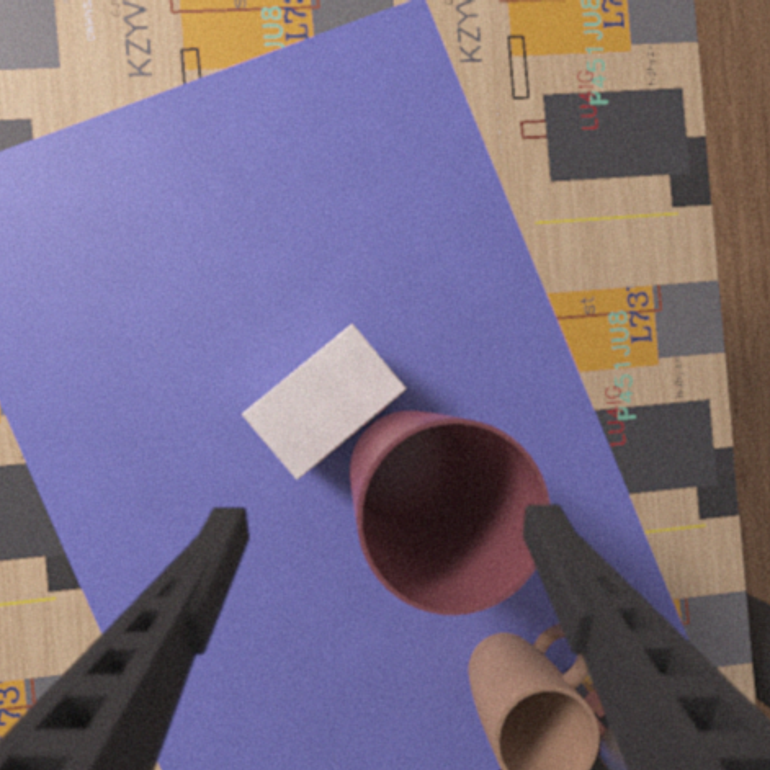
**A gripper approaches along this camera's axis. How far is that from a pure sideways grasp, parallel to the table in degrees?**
Approximately 84°.

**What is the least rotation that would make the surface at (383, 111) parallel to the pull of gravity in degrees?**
Approximately 90°.

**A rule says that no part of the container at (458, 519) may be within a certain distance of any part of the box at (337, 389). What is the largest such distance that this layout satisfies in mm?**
Approximately 9 mm.

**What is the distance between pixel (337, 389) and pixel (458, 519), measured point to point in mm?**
Approximately 137 mm.

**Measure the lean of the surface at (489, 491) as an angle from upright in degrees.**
Approximately 1°.

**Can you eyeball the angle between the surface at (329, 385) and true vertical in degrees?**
Approximately 90°.

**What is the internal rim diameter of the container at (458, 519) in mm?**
Approximately 94 mm.

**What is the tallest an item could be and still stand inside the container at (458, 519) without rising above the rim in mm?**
Approximately 151 mm.

